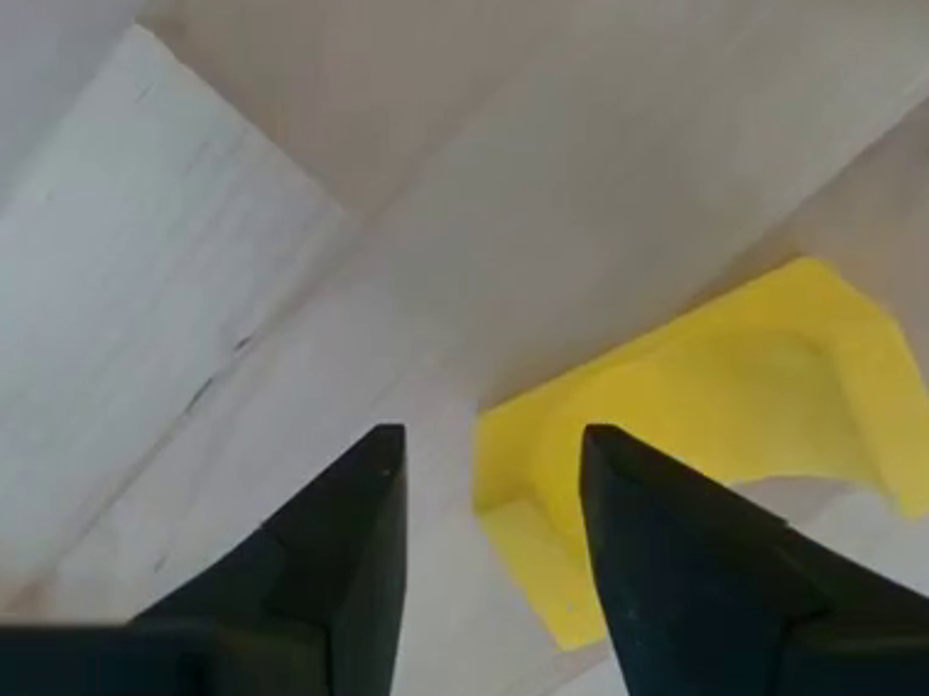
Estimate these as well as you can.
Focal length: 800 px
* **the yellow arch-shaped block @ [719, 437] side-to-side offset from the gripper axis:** 0.042 m right
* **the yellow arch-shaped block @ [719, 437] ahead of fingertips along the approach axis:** 0.025 m
